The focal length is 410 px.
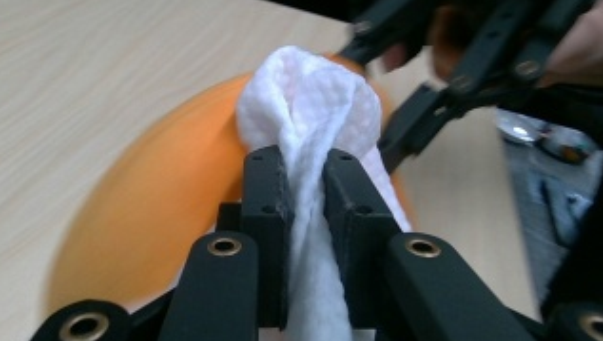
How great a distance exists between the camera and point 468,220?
0.909ft

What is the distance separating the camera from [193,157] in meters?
0.114

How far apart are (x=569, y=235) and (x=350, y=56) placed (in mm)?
1377

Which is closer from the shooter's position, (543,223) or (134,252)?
(134,252)

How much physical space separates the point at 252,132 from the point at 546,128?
5.970ft

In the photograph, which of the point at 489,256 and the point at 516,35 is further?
the point at 489,256

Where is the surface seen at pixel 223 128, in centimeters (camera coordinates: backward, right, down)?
(-12.2, -2.4, -1.3)

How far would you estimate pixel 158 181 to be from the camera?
109 millimetres

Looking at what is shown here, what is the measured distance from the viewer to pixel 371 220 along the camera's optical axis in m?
0.075

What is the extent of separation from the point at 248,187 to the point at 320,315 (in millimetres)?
28

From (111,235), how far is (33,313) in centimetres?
10.7

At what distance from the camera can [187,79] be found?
1.070 ft

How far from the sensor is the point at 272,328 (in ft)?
0.259

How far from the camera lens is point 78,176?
0.756ft

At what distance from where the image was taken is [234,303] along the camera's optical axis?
56mm

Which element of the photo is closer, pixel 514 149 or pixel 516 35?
pixel 516 35

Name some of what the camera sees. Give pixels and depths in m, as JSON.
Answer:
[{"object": "single white wipe", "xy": [312, 115], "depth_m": 0.114}]

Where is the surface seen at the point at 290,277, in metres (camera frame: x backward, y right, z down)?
(-0.084, -0.003, 0.021)
